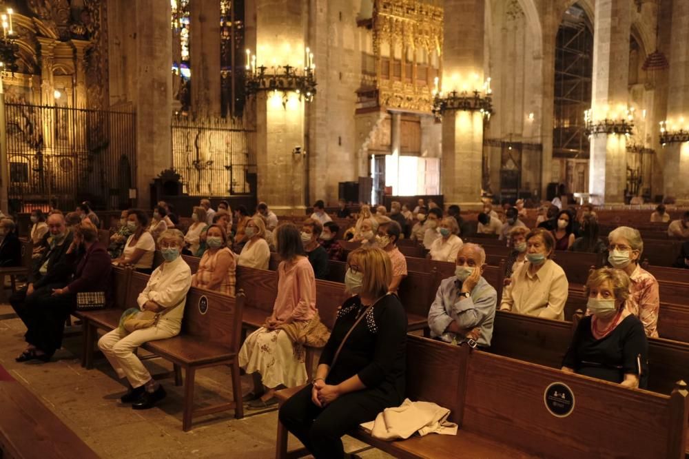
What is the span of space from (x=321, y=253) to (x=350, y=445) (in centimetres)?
280

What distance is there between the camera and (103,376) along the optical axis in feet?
20.2

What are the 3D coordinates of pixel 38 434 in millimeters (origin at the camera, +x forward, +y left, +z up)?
(3023, 1520, -1020)

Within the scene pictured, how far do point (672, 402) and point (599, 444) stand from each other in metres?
0.42

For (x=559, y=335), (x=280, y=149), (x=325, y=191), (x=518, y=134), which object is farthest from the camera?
(x=518, y=134)

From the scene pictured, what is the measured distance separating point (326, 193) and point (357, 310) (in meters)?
21.0

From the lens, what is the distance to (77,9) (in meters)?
26.7

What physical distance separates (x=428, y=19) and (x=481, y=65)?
9.79 metres

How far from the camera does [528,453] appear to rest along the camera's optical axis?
3061mm

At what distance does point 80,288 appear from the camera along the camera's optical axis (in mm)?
6496

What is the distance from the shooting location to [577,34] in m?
36.2

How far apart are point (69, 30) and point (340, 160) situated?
12991 mm

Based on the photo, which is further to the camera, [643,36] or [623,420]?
[643,36]

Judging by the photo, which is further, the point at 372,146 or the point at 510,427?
the point at 372,146

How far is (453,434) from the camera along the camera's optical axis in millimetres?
3314

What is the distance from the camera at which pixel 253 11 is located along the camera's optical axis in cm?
2392

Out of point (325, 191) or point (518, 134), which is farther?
point (518, 134)

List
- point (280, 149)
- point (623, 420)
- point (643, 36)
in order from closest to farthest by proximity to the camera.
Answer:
point (623, 420) → point (280, 149) → point (643, 36)

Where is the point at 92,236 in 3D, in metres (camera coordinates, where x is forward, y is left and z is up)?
(6.73, 2.79, -0.07)

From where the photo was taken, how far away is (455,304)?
434 centimetres

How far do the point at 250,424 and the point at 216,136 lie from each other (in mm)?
17414

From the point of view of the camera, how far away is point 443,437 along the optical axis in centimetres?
329

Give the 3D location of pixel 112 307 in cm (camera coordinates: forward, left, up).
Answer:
(681, 260, -87)
